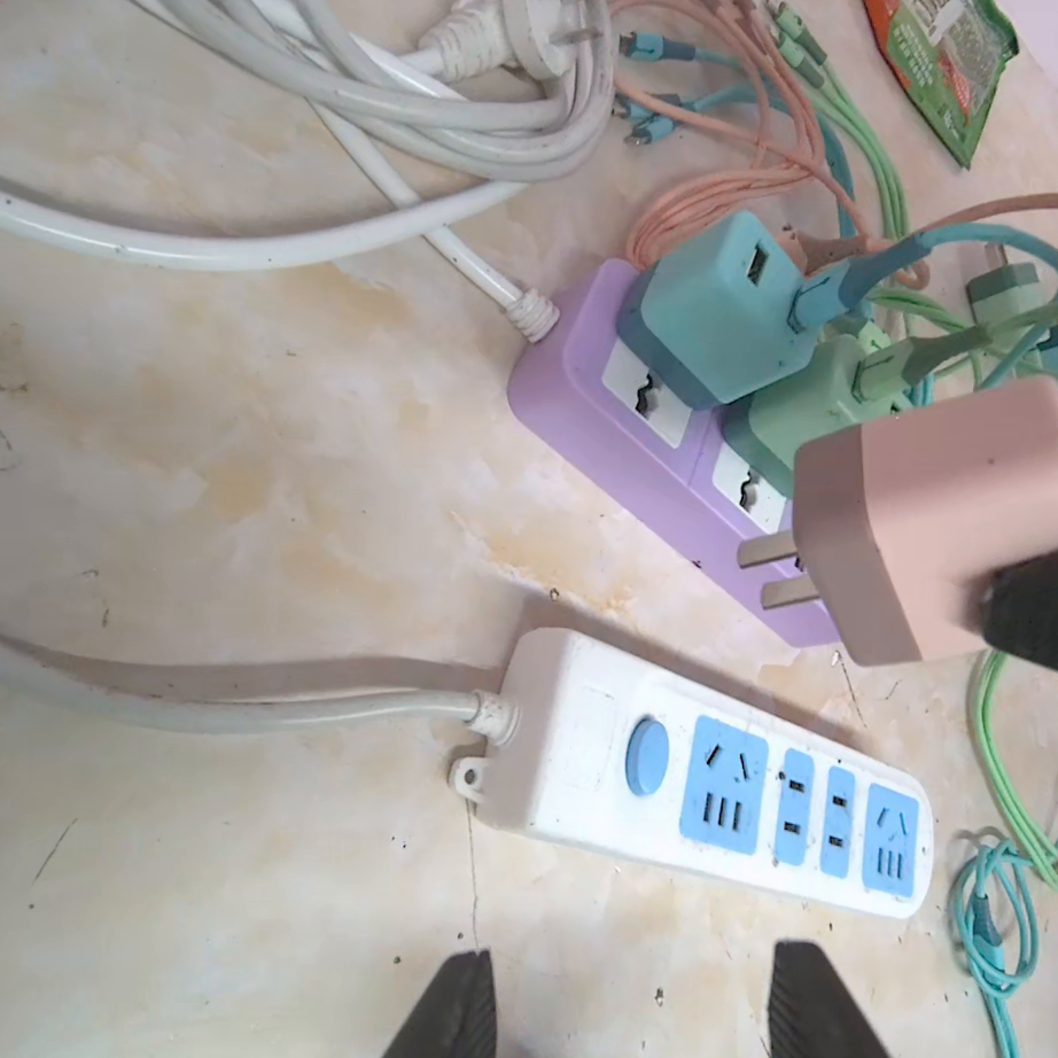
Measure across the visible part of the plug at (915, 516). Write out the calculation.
Physical size ≈ 4.3 cm
Edge pixels: (888, 417), (953, 654)
Size in pixels = √((953 − 888)² + (654 − 417)²) = 246 px
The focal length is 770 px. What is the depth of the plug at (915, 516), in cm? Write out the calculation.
Distance from the camera = focal length × physical size ÷ size in pixels = 770 × 4.3 ÷ 246 = 13.5 cm
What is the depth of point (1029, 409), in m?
0.124
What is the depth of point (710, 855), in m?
0.231
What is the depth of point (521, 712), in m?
0.209
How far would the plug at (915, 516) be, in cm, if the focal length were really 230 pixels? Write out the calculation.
Distance from the camera = focal length × physical size ÷ size in pixels = 230 × 4.3 ÷ 246 = 4.0 cm
